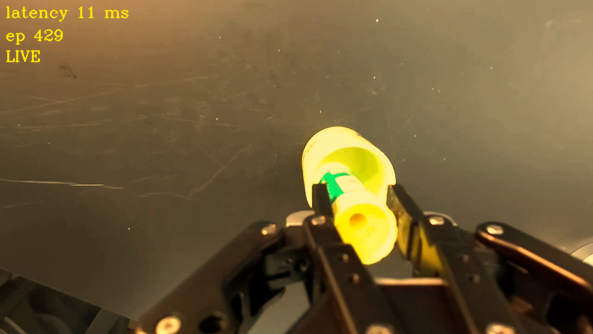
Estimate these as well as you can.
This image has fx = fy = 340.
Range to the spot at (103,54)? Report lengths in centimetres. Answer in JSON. {"value_cm": 37.1}
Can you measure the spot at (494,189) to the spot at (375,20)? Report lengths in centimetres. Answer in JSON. {"value_cm": 25.9}
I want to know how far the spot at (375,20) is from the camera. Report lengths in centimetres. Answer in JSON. {"value_cm": 37.1}
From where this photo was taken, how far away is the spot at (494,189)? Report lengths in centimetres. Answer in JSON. {"value_cm": 43.6}
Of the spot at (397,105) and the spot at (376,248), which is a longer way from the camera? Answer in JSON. {"value": "spot at (397,105)"}
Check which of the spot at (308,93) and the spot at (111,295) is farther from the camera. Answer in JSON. {"value": "spot at (111,295)"}
